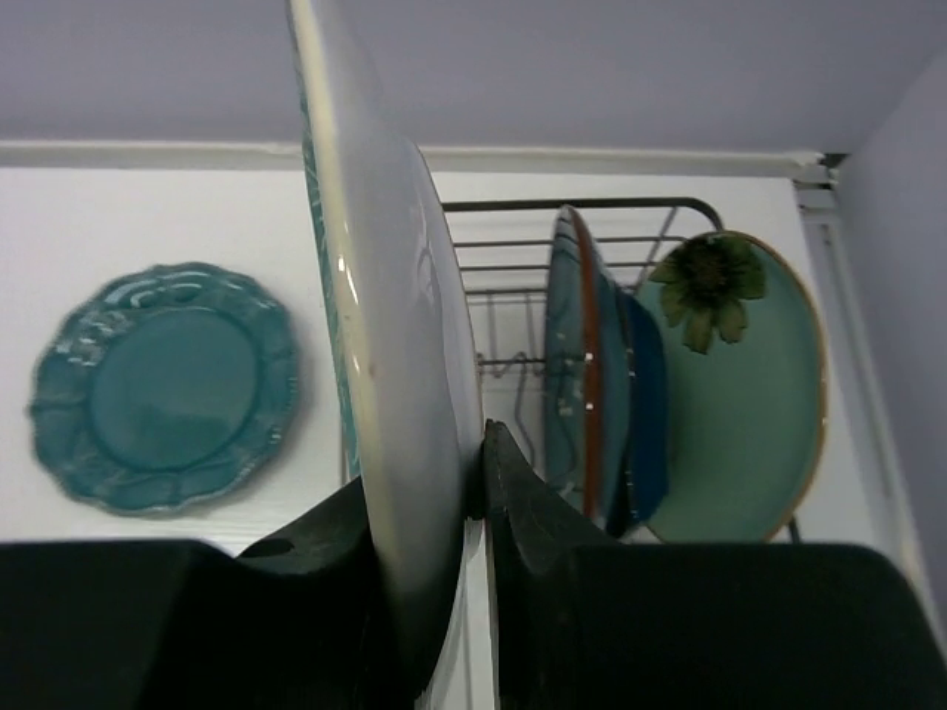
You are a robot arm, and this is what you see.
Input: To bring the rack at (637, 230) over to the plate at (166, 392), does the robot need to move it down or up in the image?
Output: down
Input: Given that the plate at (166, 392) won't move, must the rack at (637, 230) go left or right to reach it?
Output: left
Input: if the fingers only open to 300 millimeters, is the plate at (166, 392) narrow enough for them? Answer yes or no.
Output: yes
